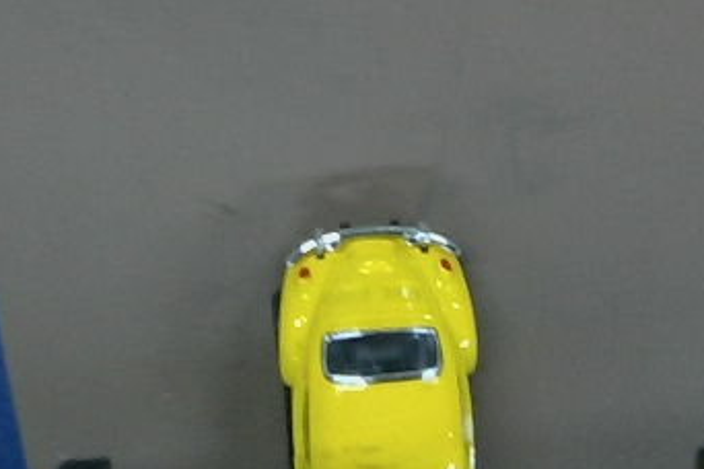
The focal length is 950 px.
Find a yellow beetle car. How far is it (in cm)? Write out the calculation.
Location: (375, 313)
Opposite edges: (289, 428), (472, 422)
Size in pixels = √((472 - 289)² + (428 - 422)²) = 183 px
Physical size ≈ 4.0 cm
Distance = focal length × physical size / size in pixels = 950 × 4.0 / 183 = 20.8 cm
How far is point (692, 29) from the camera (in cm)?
22.7
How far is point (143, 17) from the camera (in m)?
0.226
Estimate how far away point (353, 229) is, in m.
0.224
